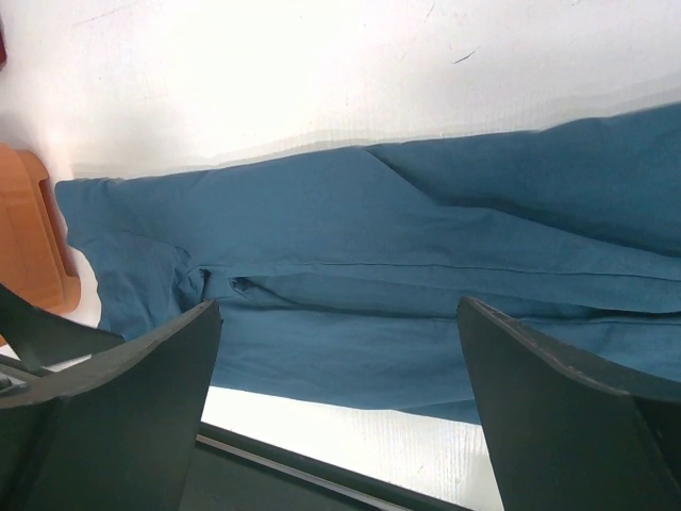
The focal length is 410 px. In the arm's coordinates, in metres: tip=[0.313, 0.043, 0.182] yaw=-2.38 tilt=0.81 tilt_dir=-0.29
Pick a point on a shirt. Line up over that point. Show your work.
Shirt: at (426, 257)
Going straight down, the gripper lands at: (444, 238)
Error right in the image ~ -0.014 m
Error up in the image ~ -0.014 m
Image right, in the arm's axes = (cos(yaw), sin(yaw)) = (cos(-2.38), sin(-2.38)) = (-0.724, -0.690)
Image up, in the arm's axes = (-sin(yaw), cos(yaw)) = (0.690, -0.724)
Move = error right * image right + error up * image up = -0.014 * (-0.724, -0.690) + (-0.014) * (0.690, -0.724) = (0.000, 0.020) m
New position = tip + move = (0.313, 0.043) + (0.000, 0.020) = (0.313, 0.063) m
Distance to move = sqrt(0.000**2 + 0.020**2) = 0.02000 m
Lined up before the move (within 0.02 m)? 0.02000 >= 0.02, so no
